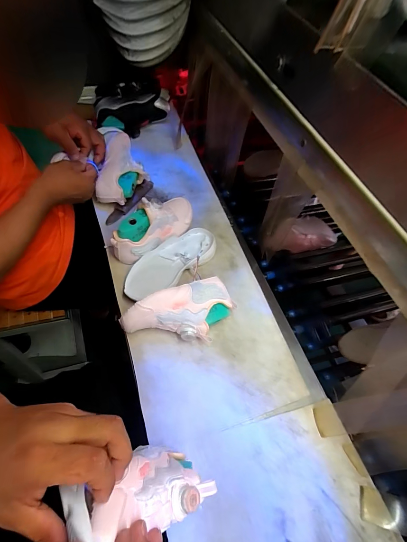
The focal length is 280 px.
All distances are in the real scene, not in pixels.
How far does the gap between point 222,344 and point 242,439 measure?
0.150 meters

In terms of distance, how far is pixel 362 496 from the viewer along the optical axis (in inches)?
14.45

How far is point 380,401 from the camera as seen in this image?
0.349 metres

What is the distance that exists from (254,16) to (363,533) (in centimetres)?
83.4

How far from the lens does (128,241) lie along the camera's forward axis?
0.508 meters

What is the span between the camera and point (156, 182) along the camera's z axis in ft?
2.372

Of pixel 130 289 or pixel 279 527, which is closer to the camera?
pixel 279 527

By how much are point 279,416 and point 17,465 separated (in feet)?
1.170

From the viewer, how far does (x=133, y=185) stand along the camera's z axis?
0.625 m

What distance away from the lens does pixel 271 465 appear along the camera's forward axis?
369 millimetres

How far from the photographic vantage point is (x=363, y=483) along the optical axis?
1.235 feet

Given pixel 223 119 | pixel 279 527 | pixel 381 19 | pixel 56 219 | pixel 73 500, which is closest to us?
pixel 73 500

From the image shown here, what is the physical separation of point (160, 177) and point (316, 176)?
0.402m

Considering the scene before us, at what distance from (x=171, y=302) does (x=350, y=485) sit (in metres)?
0.368

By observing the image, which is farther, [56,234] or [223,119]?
[223,119]

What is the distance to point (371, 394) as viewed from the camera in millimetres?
360

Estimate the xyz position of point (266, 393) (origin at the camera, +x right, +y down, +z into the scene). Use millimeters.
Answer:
(99, 198, 433)

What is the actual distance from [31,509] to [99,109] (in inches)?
33.23

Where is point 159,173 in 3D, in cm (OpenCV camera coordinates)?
(-11.7, -23.9, 74.4)

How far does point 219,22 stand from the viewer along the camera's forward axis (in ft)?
2.003

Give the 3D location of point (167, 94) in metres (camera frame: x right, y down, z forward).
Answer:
(-0.116, -0.514, 0.917)

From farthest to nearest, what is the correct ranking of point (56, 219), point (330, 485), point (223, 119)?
point (223, 119) → point (56, 219) → point (330, 485)

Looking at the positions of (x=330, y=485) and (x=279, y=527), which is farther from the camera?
(x=330, y=485)
